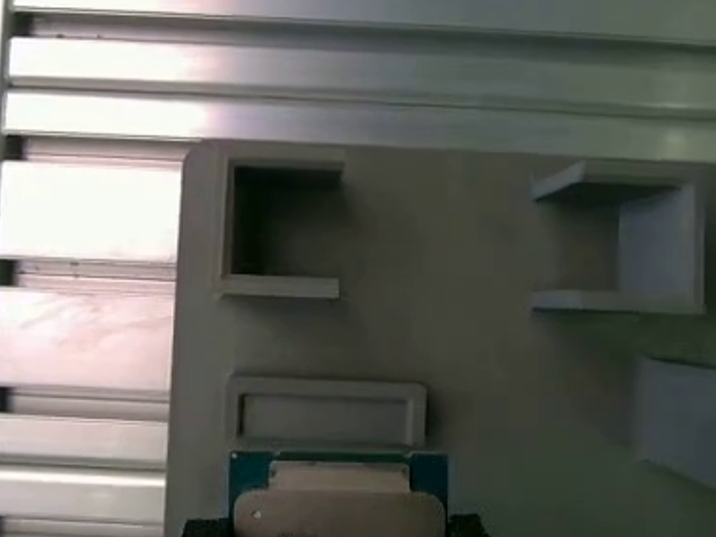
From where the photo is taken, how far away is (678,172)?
7.94 inches

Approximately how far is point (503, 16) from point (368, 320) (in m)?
0.11

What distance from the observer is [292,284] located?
19.2 cm

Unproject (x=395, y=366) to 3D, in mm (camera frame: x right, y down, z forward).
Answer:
(11, 30, 232)

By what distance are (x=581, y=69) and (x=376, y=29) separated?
0.222 ft

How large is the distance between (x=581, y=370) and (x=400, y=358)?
0.06 meters

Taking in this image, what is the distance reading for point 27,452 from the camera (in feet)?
0.75

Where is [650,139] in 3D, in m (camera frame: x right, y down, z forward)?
(0.093, -0.041, 0.249)

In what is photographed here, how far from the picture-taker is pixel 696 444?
0.684ft

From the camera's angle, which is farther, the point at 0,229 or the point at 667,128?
the point at 667,128

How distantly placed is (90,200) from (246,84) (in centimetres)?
6.2

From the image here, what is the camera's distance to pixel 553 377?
0.24m

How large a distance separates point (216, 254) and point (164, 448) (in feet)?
0.26

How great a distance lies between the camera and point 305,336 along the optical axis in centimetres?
23.0

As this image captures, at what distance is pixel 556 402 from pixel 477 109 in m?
0.10

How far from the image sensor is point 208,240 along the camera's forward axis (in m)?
0.23

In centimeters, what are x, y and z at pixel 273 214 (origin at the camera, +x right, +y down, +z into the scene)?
(-2.6, -1.7, 23.0)

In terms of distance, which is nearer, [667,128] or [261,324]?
[261,324]

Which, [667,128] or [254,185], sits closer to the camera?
[254,185]

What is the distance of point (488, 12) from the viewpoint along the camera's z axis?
0.805 ft

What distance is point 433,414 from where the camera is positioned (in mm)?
233
